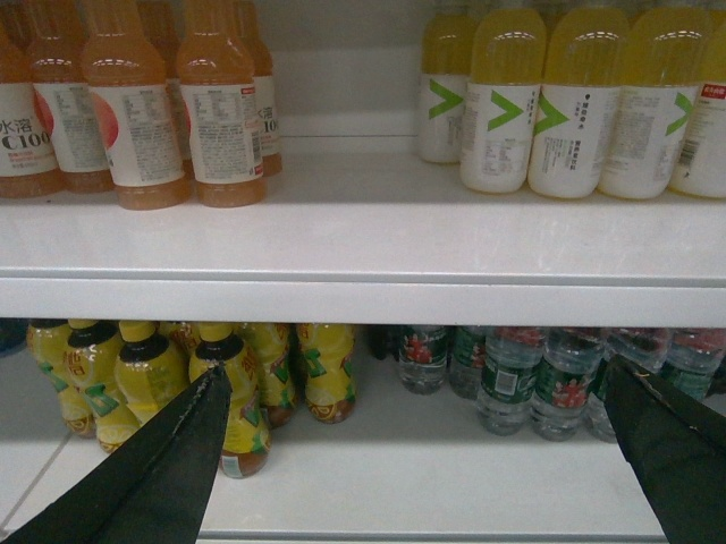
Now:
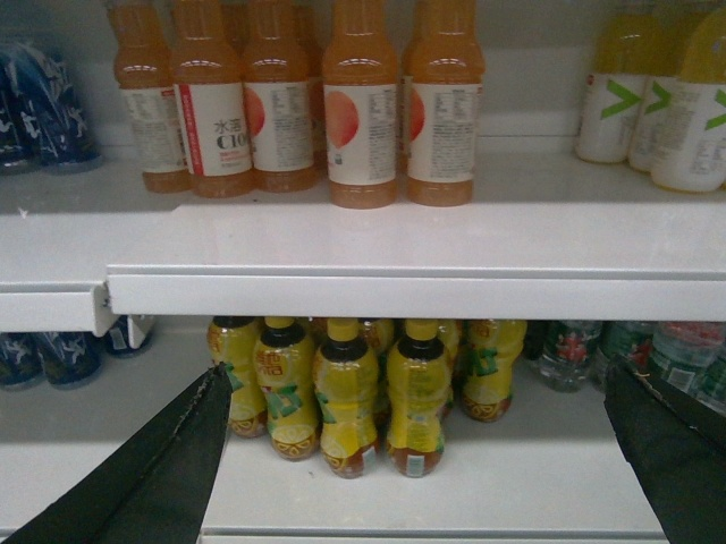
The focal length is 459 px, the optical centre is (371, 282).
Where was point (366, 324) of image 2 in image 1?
[181, 325]
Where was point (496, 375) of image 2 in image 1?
[327, 376]
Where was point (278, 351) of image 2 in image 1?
[78, 352]
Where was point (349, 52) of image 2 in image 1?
[103, 53]
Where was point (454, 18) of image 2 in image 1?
[208, 19]
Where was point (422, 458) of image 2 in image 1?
[236, 459]
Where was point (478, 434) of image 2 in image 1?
[318, 435]
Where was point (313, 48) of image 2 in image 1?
hidden
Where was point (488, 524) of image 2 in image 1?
[295, 525]
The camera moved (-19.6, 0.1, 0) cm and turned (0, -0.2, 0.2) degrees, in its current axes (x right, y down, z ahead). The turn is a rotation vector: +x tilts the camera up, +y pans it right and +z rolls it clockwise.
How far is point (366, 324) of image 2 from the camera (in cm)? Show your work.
Same point in image 1: (181, 325)
Lens distortion: small
Without the rotation = (181, 325) rotated by (0, 0.2, -0.2) degrees = (183, 326)
Shift in x = 183 − 366 = -183 px
Pixels from centre = 183 − 371 = -188 px
Depth = (focal length × move right − pixels from centre × move ahead) ÷ shift = (459 × (-19.6) − (-188) × 0) ÷ (-183) = (-8996.4 − 0) ÷ (-183) = -8996.4 ÷ (-183) = 49.2 cm
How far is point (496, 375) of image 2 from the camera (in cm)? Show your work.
Same point in image 1: (327, 376)
Lens distortion: small
Without the rotation = (327, 376) rotated by (0, 0.2, -0.2) degrees = (329, 376)
Shift in x = 329 − 496 = -167 px
Pixels from centre = 329 − 371 = -42 px
Depth = (focal length × move right − pixels from centre × move ahead) ÷ shift = (459 × (-19.6) − (-42) × 0) ÷ (-167) = (-8996.4 − 0) ÷ (-167) = -8996.4 ÷ (-167) = 53.9 cm
